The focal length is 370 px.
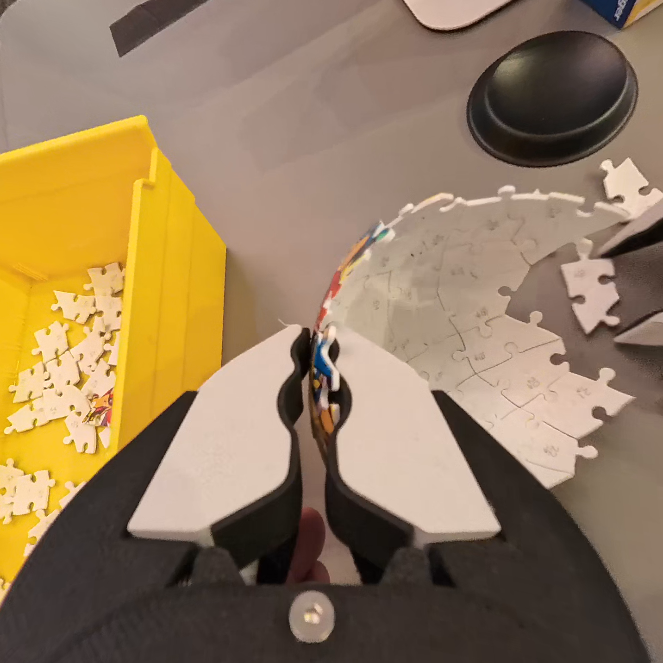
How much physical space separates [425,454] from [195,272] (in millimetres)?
187

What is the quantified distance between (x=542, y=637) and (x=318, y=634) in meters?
0.029

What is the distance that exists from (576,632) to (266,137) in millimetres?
322

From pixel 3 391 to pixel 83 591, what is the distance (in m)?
0.315

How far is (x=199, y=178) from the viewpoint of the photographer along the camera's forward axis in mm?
302

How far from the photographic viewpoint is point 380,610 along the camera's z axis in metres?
0.047

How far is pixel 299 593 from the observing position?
0.048 meters

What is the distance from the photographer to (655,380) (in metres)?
0.192

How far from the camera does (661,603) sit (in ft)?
0.542

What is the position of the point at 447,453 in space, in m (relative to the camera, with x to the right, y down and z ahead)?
(0.024, 0.026, 0.076)

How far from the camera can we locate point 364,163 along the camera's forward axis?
269mm

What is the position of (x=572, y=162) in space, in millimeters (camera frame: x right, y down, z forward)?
(140, -97, 234)

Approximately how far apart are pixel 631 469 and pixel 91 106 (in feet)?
1.632

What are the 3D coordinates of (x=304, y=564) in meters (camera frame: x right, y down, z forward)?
(-0.012, 0.095, 0.144)

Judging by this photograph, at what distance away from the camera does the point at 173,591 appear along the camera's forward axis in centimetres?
4.8

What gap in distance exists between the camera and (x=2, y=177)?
0.210 metres

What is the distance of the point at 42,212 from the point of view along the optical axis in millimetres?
236
